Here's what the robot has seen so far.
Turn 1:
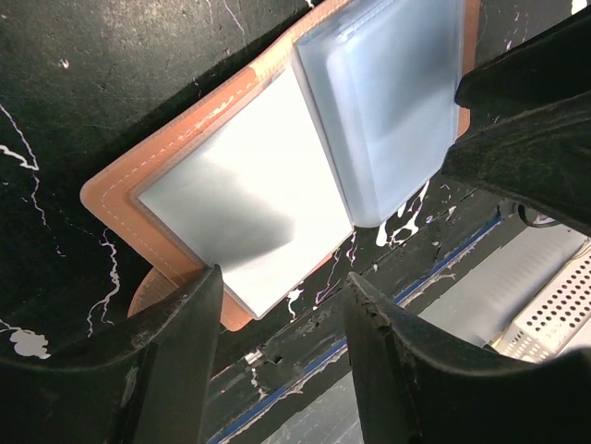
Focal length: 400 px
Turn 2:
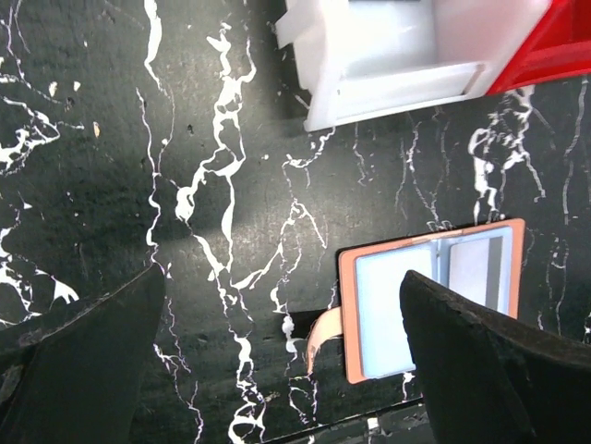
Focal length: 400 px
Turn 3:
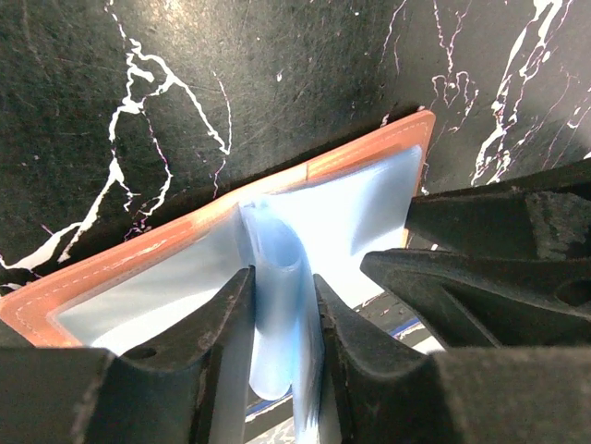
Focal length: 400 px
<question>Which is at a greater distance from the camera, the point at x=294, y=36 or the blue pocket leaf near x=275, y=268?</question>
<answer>the blue pocket leaf near x=275, y=268</answer>
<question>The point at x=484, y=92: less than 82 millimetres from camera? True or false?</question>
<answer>false</answer>
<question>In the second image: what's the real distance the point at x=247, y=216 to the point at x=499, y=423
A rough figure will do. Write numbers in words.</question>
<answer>one hundred ninety-four millimetres</answer>
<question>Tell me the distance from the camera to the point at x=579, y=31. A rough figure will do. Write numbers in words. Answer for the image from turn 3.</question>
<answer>one hundred seventy-nine millimetres</answer>
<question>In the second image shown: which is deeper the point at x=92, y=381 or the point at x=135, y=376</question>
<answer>the point at x=135, y=376</answer>
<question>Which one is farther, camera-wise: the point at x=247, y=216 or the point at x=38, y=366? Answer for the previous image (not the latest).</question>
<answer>the point at x=247, y=216</answer>
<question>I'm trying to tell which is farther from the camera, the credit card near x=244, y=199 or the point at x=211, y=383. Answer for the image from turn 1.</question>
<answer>the point at x=211, y=383</answer>
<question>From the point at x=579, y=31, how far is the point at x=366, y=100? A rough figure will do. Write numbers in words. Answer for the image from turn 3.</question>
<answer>one hundred eighteen millimetres</answer>
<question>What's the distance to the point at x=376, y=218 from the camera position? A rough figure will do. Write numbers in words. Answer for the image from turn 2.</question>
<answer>two hundred eighty-four millimetres</answer>
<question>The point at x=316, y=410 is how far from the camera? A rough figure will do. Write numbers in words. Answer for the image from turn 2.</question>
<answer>three hundred two millimetres</answer>
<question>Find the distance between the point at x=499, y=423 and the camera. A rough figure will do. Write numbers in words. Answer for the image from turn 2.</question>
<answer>eighty millimetres</answer>
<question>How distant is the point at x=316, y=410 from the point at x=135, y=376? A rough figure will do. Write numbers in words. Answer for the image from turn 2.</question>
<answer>two hundred sixteen millimetres</answer>
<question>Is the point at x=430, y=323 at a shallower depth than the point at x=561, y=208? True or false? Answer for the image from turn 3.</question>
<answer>false</answer>
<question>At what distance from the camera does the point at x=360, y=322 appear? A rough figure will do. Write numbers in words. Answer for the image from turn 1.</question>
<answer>one hundred seven millimetres</answer>
